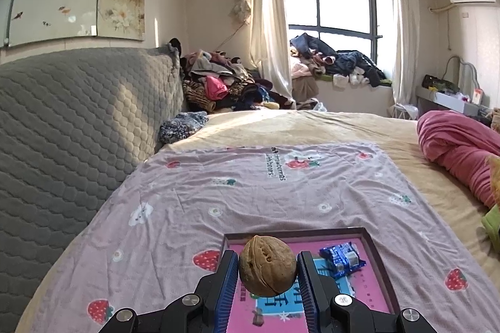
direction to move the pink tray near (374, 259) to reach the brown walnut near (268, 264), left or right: left
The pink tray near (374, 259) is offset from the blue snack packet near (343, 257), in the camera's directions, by 70 millimeters to the right, 10 millimeters down and 3 millimeters forward.
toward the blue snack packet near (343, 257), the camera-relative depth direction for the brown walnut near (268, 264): farther
